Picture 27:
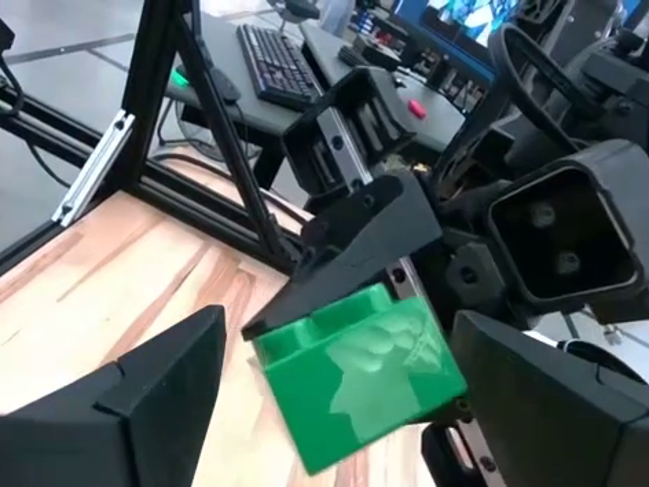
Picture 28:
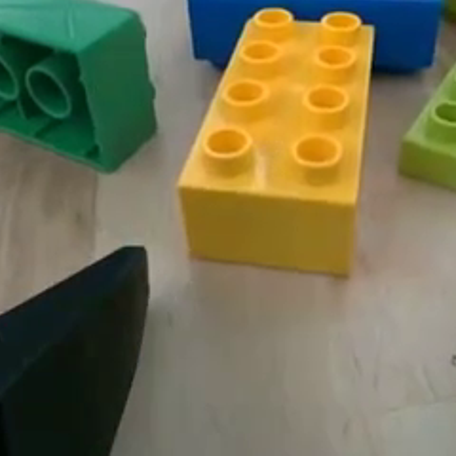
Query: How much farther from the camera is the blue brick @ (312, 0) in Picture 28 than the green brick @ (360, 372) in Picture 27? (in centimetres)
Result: 7.3 cm
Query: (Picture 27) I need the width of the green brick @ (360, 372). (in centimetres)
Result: 3.1 cm
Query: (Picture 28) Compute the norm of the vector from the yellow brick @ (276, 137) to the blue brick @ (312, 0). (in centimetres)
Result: 5.0 cm
